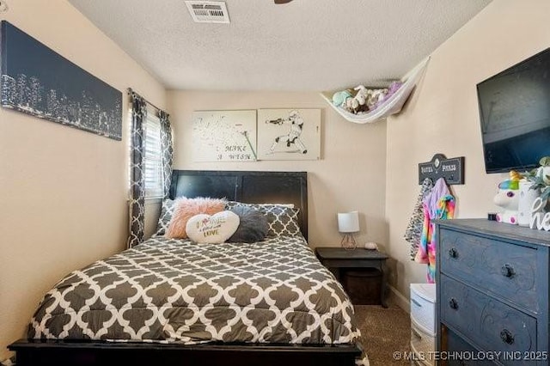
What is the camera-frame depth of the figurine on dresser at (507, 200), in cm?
155.9
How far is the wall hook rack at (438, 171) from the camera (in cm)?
235.5
